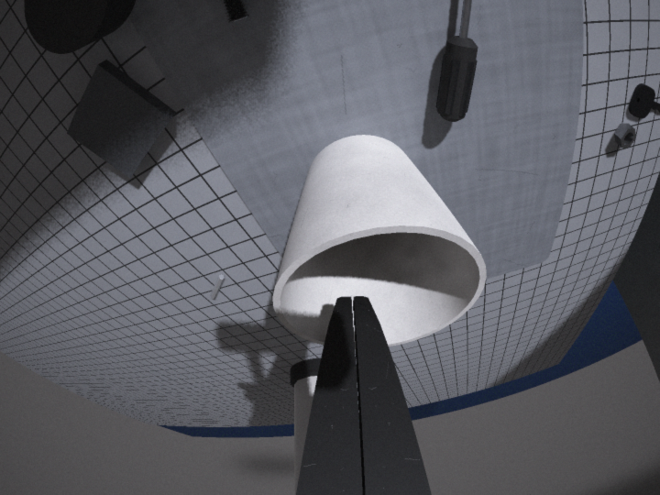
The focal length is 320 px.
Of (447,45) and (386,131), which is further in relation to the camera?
(386,131)

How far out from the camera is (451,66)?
12.5cm

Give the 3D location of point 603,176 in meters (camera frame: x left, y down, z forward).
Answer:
(-0.215, -0.056, 0.186)

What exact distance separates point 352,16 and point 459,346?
1.285 ft

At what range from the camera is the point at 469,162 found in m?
0.180

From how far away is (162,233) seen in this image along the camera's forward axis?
0.213 meters

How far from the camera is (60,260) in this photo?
23.0 centimetres

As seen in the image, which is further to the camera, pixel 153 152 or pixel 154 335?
pixel 154 335

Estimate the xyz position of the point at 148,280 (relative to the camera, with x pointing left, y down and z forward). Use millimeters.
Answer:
(161, 29, 254)

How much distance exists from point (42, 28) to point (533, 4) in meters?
0.229

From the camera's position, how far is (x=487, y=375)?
508 millimetres

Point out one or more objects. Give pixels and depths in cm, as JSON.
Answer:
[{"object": "tile", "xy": [118, 118], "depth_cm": 13.7}, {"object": "key", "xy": [643, 101], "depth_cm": 13.2}, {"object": "screwdriver", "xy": [457, 71], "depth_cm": 12.4}, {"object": "cup", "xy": [380, 265], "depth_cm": 18.8}, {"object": "nut", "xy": [621, 134], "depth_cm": 15.0}]

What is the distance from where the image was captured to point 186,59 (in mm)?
127

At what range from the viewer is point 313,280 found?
0.555ft

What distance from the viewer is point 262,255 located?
0.774 ft

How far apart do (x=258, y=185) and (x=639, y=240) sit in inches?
29.02

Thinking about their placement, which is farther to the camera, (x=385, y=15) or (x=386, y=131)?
(x=386, y=131)

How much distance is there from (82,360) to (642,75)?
76.8cm
